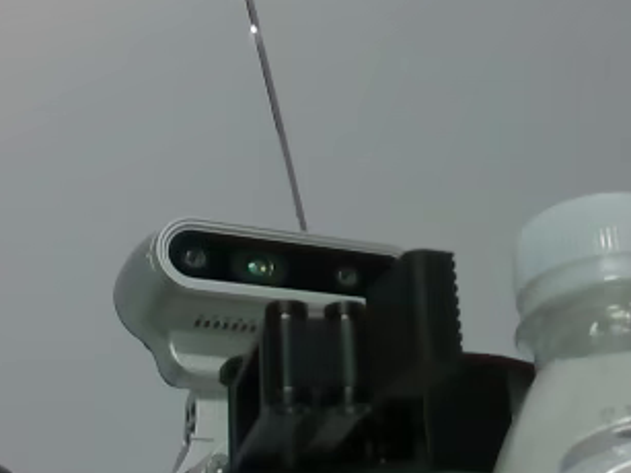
I want to know how far the surface at (54, 391) is from the camera. (Unit: metres) Return JSON.
Answer: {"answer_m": 0.734}
What's the depth to the surface at (255, 173)? (Unit: metres) Return JSON.
Answer: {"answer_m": 0.753}
Can you measure the surface at (455, 200) to the surface at (533, 81)? (Unit: metres) Return JSON.
Answer: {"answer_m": 0.090}
Find the distance between the surface at (167, 457) and the camera. (Unit: metres) Return JSON.
Answer: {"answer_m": 0.741}
Tell me how far into the scene the surface at (498, 303) sits, measured from the camera. (Unit: metres) Return JSON.
Answer: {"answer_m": 0.772}
Could you work out the distance between the surface at (1, 5) and the surface at (54, 391)? (Unit: metres) Return JSON.
Answer: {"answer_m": 0.225}
please estimate depth for the surface at (455, 200)
(Unit: metres) Return JSON.
Answer: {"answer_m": 0.770}
How far apart are the surface at (255, 173) and the surface at (498, 303) in real space, point to point? (Unit: metres) Return JSON.
Answer: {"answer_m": 0.171}
